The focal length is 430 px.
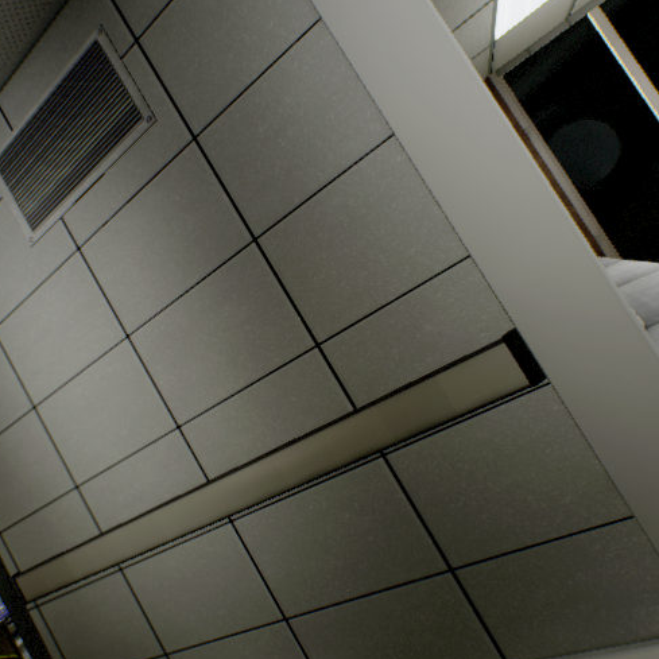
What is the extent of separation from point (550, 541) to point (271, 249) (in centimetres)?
143

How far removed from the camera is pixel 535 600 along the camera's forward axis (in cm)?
162

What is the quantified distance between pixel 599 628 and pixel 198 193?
7.03 feet

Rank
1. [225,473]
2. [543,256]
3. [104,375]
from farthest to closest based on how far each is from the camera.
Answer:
1. [104,375]
2. [225,473]
3. [543,256]

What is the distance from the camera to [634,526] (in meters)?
1.47

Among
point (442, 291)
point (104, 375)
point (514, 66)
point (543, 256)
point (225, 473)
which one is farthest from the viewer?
point (514, 66)

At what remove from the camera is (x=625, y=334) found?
1.35 meters

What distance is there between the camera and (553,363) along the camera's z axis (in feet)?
4.66

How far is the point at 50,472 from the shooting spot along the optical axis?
2317 mm

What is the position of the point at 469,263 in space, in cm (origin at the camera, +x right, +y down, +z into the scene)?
(46, -23, 147)

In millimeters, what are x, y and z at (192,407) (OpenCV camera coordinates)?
(-628, 349, 1936)

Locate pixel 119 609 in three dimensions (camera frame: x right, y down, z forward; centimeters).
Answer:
(-114, 150, 233)

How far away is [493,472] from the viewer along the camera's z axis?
5.17 ft

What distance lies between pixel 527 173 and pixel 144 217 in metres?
1.50

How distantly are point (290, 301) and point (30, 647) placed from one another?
2.81 meters

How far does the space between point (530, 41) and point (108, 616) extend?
6964 millimetres

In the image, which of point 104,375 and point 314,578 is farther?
point 104,375

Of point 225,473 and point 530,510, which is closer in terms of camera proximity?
point 530,510

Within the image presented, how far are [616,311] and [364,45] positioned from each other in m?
1.16

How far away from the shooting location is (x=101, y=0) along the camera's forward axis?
1.70 metres

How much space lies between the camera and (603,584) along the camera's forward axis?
154cm

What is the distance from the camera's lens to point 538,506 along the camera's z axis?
155cm

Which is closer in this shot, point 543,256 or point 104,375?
point 543,256
